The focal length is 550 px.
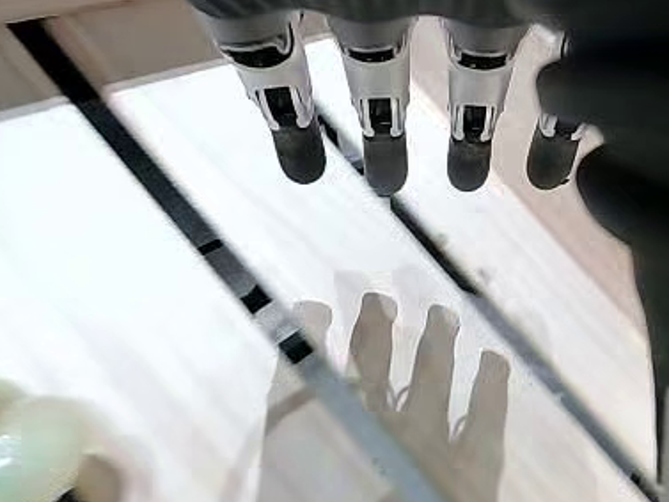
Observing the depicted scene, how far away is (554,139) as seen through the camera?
0.144 metres

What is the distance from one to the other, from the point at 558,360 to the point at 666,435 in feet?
0.522

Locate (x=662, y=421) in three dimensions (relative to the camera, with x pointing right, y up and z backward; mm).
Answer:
(40, -21, -62)

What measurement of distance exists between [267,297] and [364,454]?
0.060 metres

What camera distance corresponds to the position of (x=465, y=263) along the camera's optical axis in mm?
221

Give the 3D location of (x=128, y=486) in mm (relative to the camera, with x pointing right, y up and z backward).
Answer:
(-50, -59, -145)

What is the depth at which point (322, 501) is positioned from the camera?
156 millimetres

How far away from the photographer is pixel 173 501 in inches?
5.74

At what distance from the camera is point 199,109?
0.223 meters

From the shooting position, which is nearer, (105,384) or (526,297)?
(105,384)

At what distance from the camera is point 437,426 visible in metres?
0.180

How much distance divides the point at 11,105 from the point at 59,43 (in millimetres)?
32

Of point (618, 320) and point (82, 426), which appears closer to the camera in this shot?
point (82, 426)

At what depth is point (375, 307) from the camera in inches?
7.74

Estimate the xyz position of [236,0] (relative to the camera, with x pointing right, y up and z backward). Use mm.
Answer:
(-13, 36, -89)

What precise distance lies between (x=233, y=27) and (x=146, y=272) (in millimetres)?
100

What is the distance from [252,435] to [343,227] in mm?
84

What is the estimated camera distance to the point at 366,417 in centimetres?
17.4

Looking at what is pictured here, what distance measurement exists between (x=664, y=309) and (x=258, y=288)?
0.483ft

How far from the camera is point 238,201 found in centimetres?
20.6
